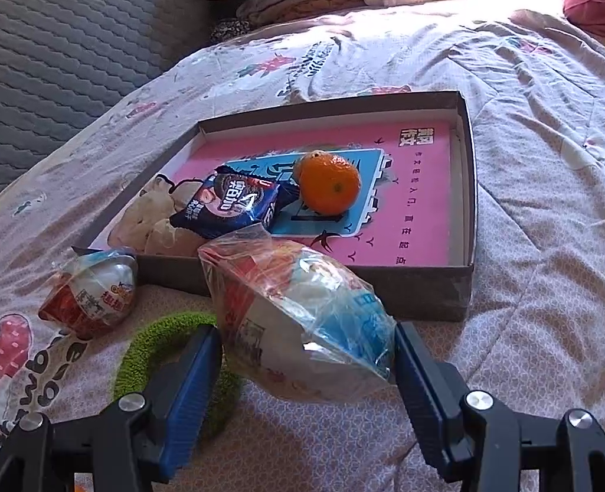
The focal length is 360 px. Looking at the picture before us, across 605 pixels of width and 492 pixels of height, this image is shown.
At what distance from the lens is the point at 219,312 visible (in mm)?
118

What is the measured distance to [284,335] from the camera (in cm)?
10.1

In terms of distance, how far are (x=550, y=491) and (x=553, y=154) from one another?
268 millimetres

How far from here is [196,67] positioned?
777 millimetres

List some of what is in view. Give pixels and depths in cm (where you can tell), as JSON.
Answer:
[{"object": "shallow brown box", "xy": [464, 202]}, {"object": "blue snack packet", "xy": [240, 202], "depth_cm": 23.5}, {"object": "plastic-wrapped egg packet", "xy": [287, 296], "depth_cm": 10.6}]

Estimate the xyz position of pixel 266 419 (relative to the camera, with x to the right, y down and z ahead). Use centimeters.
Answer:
(-1.6, 7.9, 15.1)

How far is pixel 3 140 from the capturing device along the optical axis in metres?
0.60

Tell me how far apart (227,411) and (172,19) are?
1333 millimetres

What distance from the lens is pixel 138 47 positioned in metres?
0.94

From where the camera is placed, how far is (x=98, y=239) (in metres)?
0.29

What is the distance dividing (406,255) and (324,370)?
0.12 metres

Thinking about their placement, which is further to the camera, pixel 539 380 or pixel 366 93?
pixel 366 93

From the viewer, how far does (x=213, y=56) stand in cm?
82.2

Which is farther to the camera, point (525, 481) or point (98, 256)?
point (98, 256)

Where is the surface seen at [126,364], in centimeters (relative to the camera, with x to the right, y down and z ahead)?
(-9.2, 6.2, 16.6)

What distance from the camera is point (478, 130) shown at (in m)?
0.29

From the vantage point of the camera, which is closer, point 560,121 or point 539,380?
point 539,380

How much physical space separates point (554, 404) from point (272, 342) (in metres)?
0.12
